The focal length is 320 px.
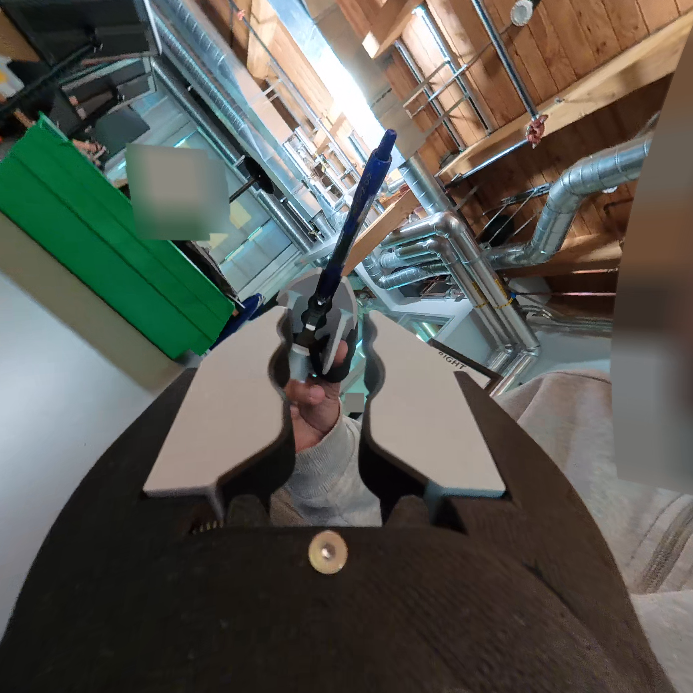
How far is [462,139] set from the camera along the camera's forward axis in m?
3.066

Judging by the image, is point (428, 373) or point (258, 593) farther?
point (428, 373)

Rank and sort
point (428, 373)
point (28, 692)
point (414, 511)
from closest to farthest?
1. point (28, 692)
2. point (414, 511)
3. point (428, 373)

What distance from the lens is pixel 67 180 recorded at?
12.92 inches

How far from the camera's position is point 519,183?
298.9 cm

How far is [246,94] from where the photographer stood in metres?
4.062

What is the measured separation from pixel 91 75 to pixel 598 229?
3508 mm

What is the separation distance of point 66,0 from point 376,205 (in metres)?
3.706

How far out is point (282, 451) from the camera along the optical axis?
7.2 cm

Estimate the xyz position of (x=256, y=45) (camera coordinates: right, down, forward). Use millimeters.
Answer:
(-1078, -3583, 3643)

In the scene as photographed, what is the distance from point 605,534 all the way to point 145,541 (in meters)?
0.317

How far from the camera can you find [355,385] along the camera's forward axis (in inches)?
166.13

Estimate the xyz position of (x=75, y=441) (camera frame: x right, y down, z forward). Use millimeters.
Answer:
(-138, 48, 160)

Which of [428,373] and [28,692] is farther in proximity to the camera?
[428,373]

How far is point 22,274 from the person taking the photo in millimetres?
252

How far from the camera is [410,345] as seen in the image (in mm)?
103

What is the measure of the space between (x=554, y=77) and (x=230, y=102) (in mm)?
4329

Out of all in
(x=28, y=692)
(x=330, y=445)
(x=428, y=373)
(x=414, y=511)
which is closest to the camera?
(x=28, y=692)

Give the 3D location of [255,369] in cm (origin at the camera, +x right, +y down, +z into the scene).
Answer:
(-2.6, 0.7, 9.2)

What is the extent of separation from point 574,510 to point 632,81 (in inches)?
101.18

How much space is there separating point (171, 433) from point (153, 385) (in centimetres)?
25.8

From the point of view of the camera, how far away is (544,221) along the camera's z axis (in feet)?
7.286

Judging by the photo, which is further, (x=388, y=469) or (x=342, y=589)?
(x=388, y=469)
